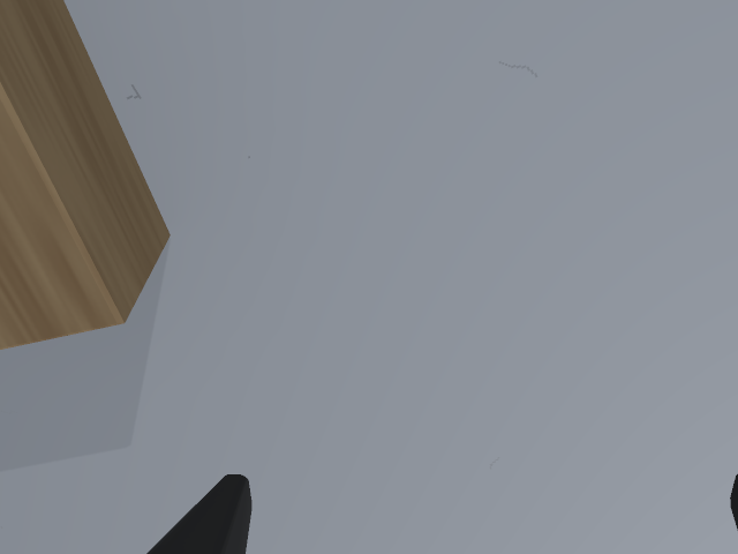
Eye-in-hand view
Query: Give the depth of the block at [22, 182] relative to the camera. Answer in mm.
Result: 135 mm
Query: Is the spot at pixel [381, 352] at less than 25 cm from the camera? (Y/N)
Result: Y
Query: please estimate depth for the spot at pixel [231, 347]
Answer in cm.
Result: 19.0 cm
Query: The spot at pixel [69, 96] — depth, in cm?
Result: 14.7 cm
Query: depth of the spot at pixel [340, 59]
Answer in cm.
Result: 15.5 cm
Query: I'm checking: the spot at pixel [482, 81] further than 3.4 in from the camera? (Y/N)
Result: Y
